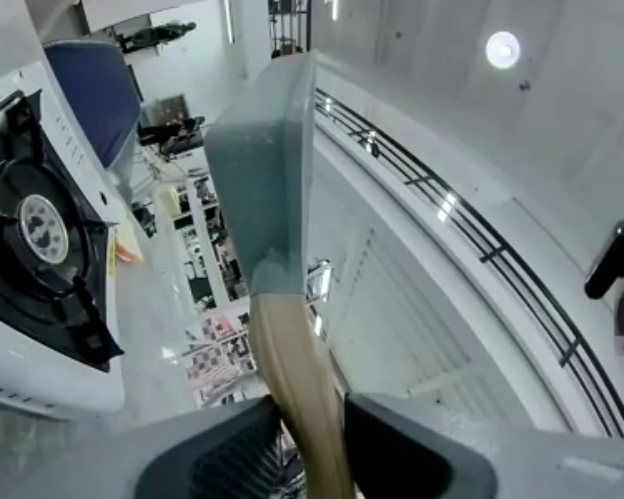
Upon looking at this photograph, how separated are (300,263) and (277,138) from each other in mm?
48

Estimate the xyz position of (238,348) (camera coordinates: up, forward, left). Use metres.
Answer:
(-1.053, 2.496, 0.790)

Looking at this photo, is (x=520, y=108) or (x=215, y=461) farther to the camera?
(x=520, y=108)

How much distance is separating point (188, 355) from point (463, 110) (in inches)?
198.34

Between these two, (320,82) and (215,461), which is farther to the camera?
(320,82)

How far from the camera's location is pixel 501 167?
10.707ft

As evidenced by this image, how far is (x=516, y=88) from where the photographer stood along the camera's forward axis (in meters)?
2.727

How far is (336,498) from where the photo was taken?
0.077m

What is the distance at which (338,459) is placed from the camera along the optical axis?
0.276ft

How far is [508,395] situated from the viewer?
4.584 ft

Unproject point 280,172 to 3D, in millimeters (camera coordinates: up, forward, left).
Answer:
(27, 85, 11)

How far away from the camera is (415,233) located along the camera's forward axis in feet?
7.266

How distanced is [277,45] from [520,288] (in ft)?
19.183

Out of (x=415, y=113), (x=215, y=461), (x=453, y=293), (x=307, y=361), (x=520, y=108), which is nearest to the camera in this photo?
(x=215, y=461)

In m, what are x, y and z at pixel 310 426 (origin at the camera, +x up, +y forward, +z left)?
(-0.072, 0.088, 0.001)

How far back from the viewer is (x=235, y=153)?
0.082m

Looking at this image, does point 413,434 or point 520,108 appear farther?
point 520,108

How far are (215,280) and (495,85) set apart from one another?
15.237 feet

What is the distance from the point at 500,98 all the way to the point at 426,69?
1368 millimetres

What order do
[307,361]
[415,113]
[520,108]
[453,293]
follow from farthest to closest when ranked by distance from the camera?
[415,113], [520,108], [453,293], [307,361]

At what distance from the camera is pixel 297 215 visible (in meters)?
0.094

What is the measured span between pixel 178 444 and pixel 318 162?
3453 mm

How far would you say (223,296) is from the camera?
2.179m
